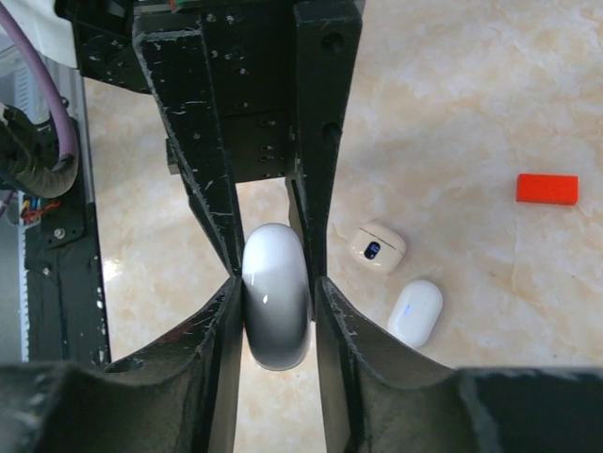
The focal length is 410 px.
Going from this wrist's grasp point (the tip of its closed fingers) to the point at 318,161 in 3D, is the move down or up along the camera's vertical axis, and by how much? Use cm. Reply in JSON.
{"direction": "up", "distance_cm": 4.6}

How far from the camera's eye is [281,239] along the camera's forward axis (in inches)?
5.67

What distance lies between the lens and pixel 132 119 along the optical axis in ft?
1.91

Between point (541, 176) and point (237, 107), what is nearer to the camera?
point (237, 107)

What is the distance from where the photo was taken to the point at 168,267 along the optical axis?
0.50m

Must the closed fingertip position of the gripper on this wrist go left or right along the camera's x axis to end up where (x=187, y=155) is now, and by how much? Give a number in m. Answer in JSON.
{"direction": "left", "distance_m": 0.034}

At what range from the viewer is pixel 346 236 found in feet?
1.47

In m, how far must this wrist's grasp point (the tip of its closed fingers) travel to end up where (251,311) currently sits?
0.02

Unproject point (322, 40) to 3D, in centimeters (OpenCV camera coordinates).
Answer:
(0.7, -6.1, 13.4)

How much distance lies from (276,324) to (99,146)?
55.5cm

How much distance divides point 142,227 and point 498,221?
0.42 meters

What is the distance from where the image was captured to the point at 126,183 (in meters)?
0.55

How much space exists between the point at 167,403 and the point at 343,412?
1.79 inches

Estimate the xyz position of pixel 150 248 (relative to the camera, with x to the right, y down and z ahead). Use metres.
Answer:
(-0.192, 0.028, 0.512)

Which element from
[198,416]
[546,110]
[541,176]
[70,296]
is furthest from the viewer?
[70,296]

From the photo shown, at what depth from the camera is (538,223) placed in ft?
1.31

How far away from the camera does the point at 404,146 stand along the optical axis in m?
0.46

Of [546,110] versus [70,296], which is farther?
[70,296]

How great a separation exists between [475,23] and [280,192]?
11.82 inches

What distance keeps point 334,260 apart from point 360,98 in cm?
19.7

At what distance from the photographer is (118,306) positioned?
502mm

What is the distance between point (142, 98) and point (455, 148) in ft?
1.42

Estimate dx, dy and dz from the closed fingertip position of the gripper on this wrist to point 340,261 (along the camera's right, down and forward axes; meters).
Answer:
(0.049, 0.017, 0.292)

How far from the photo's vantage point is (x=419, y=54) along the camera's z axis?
483 mm

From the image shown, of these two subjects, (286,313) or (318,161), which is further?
(318,161)

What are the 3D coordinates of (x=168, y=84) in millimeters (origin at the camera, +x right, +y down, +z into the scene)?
(-43, -46, 131)

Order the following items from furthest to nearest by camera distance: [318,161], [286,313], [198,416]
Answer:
[318,161]
[286,313]
[198,416]
